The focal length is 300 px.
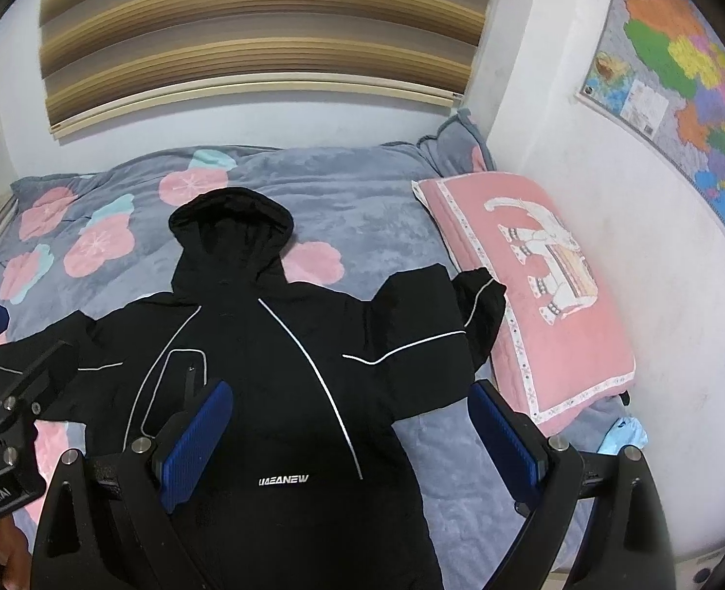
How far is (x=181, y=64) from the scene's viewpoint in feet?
1.694

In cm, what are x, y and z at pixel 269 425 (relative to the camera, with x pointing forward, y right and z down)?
(39.1, -13.2, 18.7)

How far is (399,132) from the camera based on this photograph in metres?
0.906

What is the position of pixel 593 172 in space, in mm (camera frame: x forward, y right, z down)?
(597, 640, -337)

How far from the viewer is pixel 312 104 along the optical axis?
2.518ft

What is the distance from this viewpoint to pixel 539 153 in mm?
746

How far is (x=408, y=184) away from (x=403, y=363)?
59.5 cm

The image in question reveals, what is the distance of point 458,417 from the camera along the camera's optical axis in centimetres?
50.0

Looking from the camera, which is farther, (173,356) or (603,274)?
(603,274)

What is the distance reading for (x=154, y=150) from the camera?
0.722 meters

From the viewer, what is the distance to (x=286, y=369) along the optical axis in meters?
0.446

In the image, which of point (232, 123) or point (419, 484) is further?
point (232, 123)

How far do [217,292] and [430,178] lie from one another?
27.93 inches

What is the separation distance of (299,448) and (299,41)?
910mm

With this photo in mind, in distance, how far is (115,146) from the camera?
64.2cm

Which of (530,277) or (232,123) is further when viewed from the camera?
(232,123)

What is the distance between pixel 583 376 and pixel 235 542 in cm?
66.1
